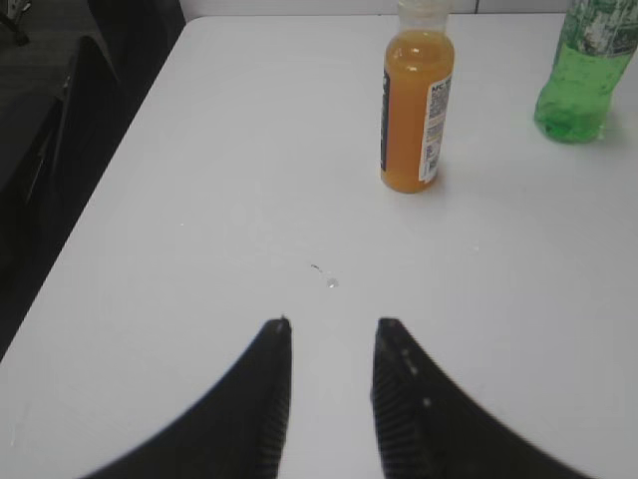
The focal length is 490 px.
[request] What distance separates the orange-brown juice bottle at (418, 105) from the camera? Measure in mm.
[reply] around 366 millimeters
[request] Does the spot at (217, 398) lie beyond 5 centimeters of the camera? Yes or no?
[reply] yes
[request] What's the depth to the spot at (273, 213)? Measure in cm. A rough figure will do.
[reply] around 45 centimeters
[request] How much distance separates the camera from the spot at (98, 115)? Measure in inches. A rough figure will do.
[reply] around 29 inches
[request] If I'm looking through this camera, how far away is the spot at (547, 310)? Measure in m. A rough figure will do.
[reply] around 0.37 meters
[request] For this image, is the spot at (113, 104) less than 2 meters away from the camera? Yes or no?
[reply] yes
